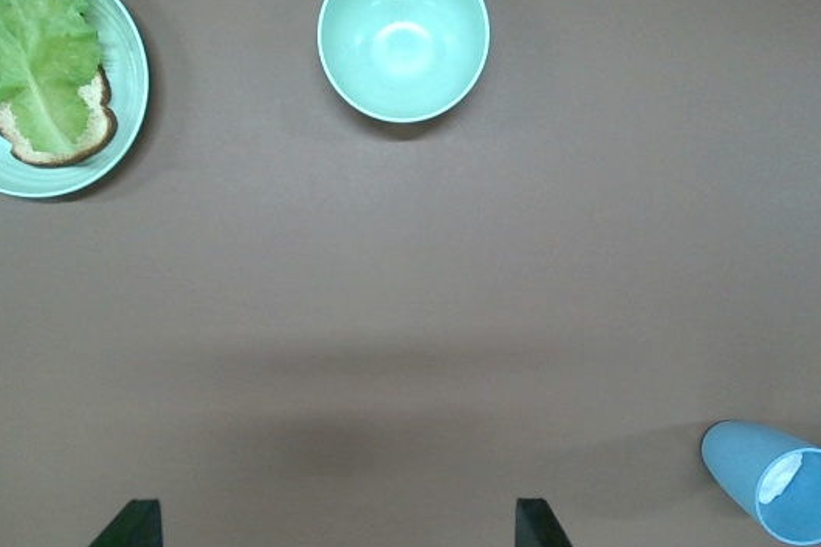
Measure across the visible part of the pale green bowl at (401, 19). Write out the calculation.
Physical size ≈ 13.8 cm
Edge pixels: (318, 34), (488, 34)
Size in the image = 488 − 318 = 170 px
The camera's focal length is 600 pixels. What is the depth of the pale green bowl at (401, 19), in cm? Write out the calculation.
Depth = focal length × physical size ÷ size in the image = 600 × 13.8 ÷ 170 = 48.7 cm
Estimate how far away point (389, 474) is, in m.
0.565
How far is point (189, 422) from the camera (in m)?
0.558
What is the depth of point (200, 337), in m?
0.550
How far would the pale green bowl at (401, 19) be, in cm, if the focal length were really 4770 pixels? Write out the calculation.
Depth = focal length × physical size ÷ size in the image = 4770 × 13.8 ÷ 170 = 387.2 cm
